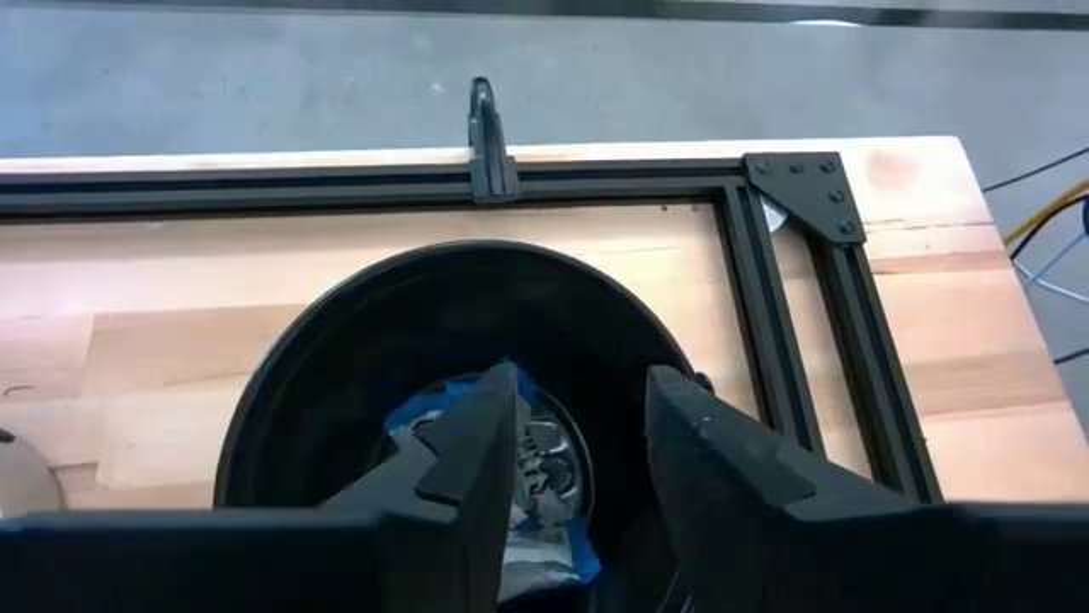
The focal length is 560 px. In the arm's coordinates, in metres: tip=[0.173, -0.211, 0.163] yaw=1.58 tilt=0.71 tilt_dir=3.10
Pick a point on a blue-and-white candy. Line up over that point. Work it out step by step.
Blue-and-white candy: at (543, 460)
Going straight down, the gripper lands at: (549, 460)
Offset right in the picture ≈ -0.002 m
Offset up in the picture ≈ 0.000 m
Picture right, in the arm's axes = (cos(yaw), sin(yaw)) = (cos(1.58), sin(1.58)) = (-0.009, 1.000)
Picture up, in the arm's axes = (-sin(yaw), cos(yaw)) = (-1.000, -0.009)
Move = offset right × picture right + offset up × picture up = -0.002 × (-0.009, 1.000) + 0.000 × (-1.000, -0.009) = (0.000, -0.002) m
Target = tip + move = (0.173, -0.211) + (0.000, -0.002) = (0.173, -0.213) m
Distance to move = √(0.000² + (-0.002)²) = 0.002 m
Lined up to begin with (within 0.02 m)? 0.002 < 0.02, so yes
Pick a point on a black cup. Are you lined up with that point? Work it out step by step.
Black cup: at (342, 341)
Going straight down, the gripper lands at: (549, 460)
Offset right in the picture ≈ -0.075 m
Offset up in the picture ≈ 0.033 m
Picture right, in the arm's axes = (cos(yaw), sin(yaw)) = (cos(1.58), sin(1.58)) = (-0.009, 1.000)
Picture up, in the arm's axes = (-sin(yaw), cos(yaw)) = (-1.000, -0.009)
Move = offset right × picture right + offset up × picture up = -0.075 × (-0.009, 1.000) + 0.033 × (-1.000, -0.009) = (-0.032, -0.075) m
Target = tip + move = (0.173, -0.211) + (-0.032, -0.075) = (0.141, -0.286) m
Distance to move = √((-0.032)² + (-0.075)²) = 0.082 m
Lined up (within 0.02 m)? 0.082 ≥ 0.02, so no
